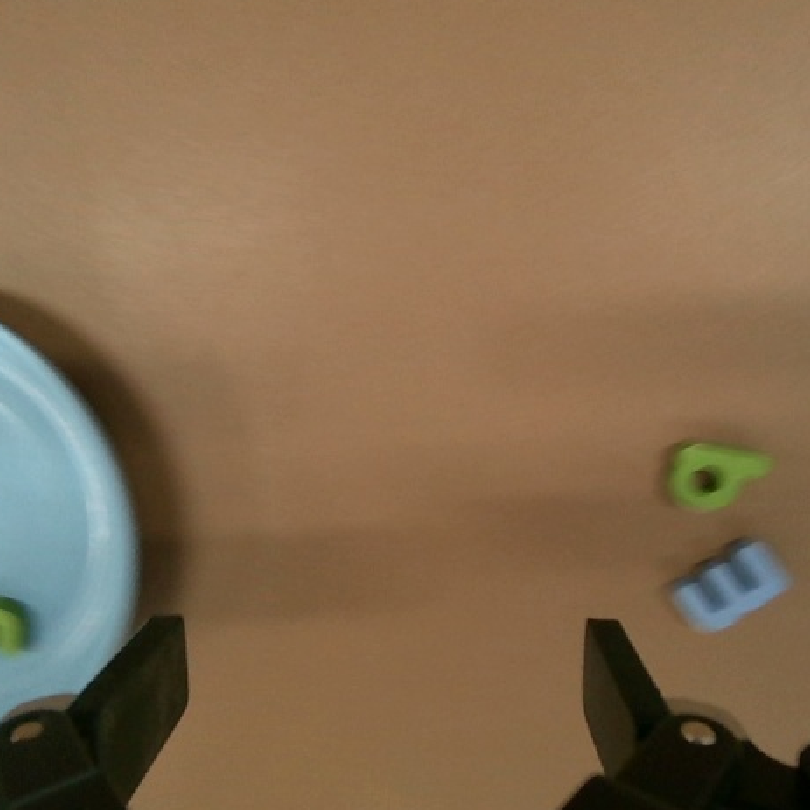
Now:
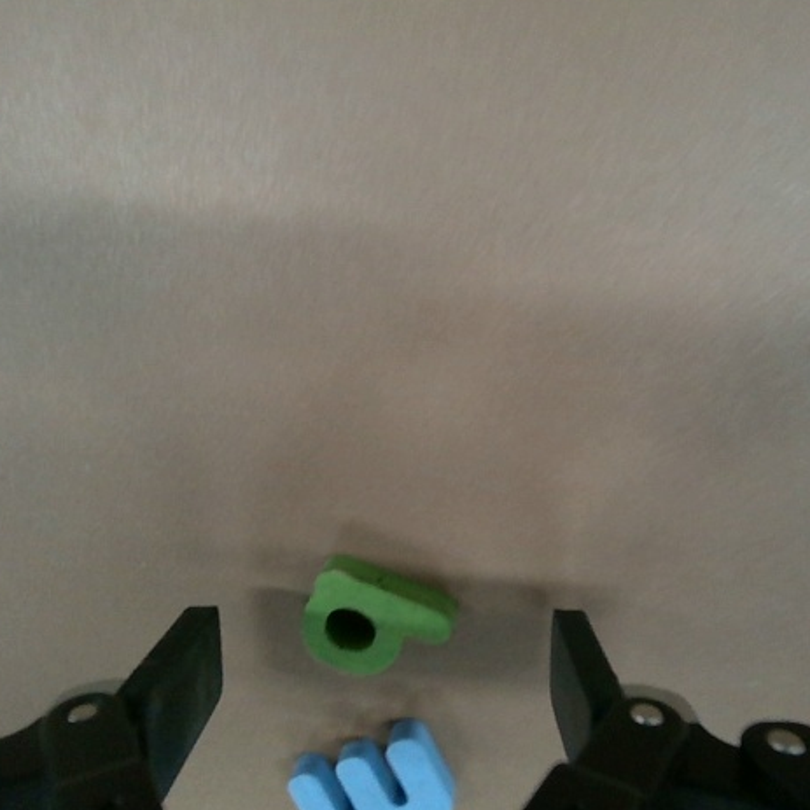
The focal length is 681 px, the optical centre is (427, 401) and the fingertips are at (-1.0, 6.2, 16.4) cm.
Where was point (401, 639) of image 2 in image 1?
[741, 478]
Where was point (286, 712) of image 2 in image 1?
[661, 553]
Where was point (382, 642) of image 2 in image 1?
[728, 483]
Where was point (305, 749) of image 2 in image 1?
[675, 575]
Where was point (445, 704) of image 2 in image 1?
[767, 519]
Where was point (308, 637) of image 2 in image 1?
[675, 493]
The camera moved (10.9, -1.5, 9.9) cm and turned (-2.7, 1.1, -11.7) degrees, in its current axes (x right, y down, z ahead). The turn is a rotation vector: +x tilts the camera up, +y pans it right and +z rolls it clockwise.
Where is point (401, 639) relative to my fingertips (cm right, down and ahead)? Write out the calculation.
Match in image 1: (741, 478)
Lens distortion: small
With the camera's turn undone = (741, 478) rotated by (2.7, -1.1, 11.7) degrees = (705, 505)
Parallax in x = 705 - 401 = 304 px
Pixels from centre = 705 - 427 = 278 px
Depth = (focal length · move right - pixels from centre · move ahead) / parallax = (681 · 10.9 - 278 · 9.9) / 304 = (7422.9 - 2752.2) / 304 = 4670.7 / 304 = 15.4 cm
Right of the camera = (x - centre x) · depth / focal length = (401 - 427) · 15.4 / 681 = -0.6 cm
Down from the camera = (y - centre y) · depth / focal length = (639 - 401) · 15.4 / 681 = 5.4 cm
Offset = (right, down, depth) - fingertips = (-0.6, 5.4, 15.4) - (-1.0, 6.2, 16.4) = (0.4, -0.8, -1.0) cm
Between the fingers? yes
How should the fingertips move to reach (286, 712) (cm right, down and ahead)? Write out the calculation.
Match in image 1: (661, 553)
Lens distortion: small
With the camera's turn undone = (661, 553) rotated by (2.7, -1.1, 11.7) degrees = (612, 561)
Parallax in x = 612 - 286 = 326 px
Pixels from centre = 612 - 427 = 185 px
Depth = (focal length · move right - pixels from centre · move ahead) / parallax = (681 · 10.9 - 185 · 9.9) / 326 = (7422.9 - 1831.5) / 326 = 5591.4 / 326 = 17.2 cm
Right of the camera = (x - centre x) · depth / focal length = (286 - 427) · 17.2 / 681 = -3.6 cm
Down from the camera = (y - centre y) · depth / focal length = (712 - 401) · 17.2 / 681 = 7.9 cm
Offset = (right, down, depth) - fingertips = (-3.6, 7.9, 17.2) - (-1.0, 6.2, 16.4) = (-2.6, 1.7, 0.8) cm
Between the fingers? maybe
